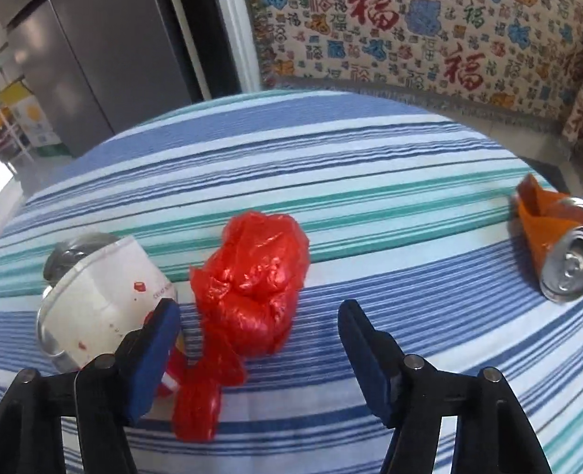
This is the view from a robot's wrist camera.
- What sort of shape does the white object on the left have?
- It is roughly cylindrical.
- Which has the lower depth value, the point at (99, 299) or the spot at (332, 210)?
- the point at (99, 299)
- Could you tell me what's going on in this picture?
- Black gripper fingers reach over a striped cloth on which a crumpled red plastic item and some metallic, can-like litter are lying.
- Tell me if the spot at (364, 24) is nearer to the camera than 1000 mm. (Y/N)
- Y
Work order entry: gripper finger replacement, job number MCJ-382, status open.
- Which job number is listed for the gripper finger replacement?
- The job number is MCJ-382.
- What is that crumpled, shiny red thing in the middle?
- It looks like a bunched-up red plastic bag.
